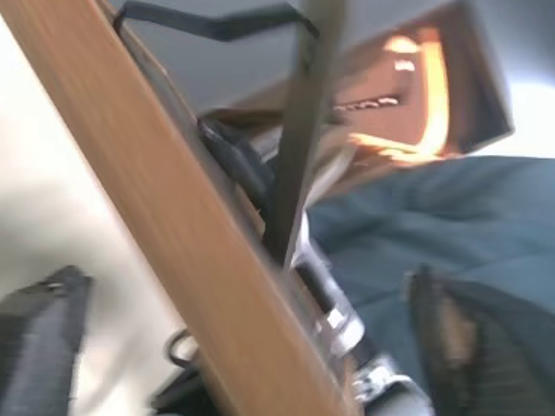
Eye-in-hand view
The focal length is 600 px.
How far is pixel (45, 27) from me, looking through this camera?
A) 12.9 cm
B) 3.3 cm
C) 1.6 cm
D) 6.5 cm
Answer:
A)
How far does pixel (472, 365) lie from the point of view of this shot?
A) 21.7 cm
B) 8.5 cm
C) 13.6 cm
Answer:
B)
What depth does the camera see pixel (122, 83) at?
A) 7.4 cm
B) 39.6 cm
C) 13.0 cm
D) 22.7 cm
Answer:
C)
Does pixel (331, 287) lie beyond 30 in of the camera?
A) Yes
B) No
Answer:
B)
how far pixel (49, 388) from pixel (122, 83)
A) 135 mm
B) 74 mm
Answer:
B)
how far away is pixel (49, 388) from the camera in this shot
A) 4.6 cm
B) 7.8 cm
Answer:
B)
